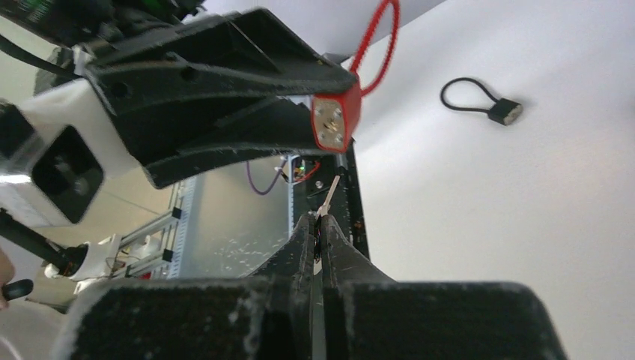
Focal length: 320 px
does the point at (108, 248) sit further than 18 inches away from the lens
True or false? true
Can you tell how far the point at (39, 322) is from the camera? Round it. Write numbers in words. thirty-one inches
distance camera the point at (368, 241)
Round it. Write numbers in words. twenty inches
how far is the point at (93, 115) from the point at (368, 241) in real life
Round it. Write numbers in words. sixteen inches
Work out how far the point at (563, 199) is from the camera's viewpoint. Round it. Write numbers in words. fifteen inches
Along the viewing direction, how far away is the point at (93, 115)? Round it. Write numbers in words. seven inches
